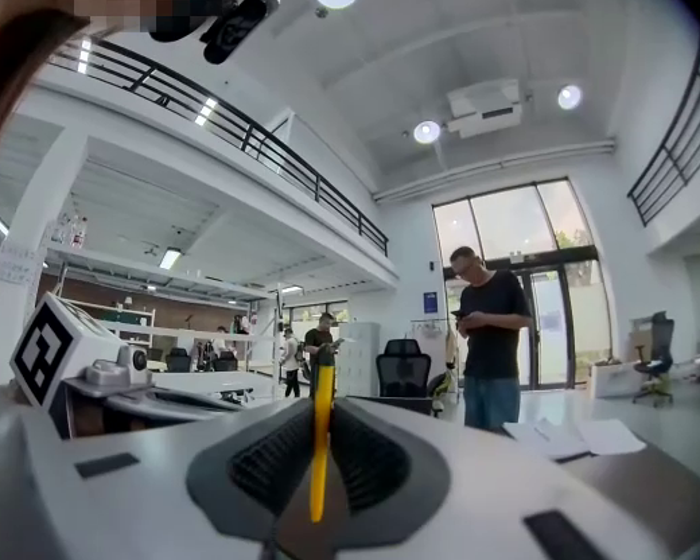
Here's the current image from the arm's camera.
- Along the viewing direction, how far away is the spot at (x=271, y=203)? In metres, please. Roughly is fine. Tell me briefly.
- The estimated depth of the spot at (x=271, y=203) from the camera is 1.92 metres.
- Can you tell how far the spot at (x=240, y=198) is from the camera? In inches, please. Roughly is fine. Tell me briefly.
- Along the camera's viewing axis, the spot at (x=240, y=198) is 65 inches out.
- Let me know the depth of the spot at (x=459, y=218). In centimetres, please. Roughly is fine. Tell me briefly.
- Along the camera's viewing axis, the spot at (x=459, y=218) is 448 centimetres out.
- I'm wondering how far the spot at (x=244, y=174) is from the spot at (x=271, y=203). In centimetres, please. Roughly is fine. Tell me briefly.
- Measured in 3D, the distance from the spot at (x=271, y=203) to the spot at (x=244, y=174) is 39 centimetres.
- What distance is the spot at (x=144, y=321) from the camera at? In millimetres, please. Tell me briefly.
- The spot at (x=144, y=321) appears at a camera distance of 3810 millimetres.
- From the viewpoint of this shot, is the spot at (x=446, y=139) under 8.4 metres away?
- Yes
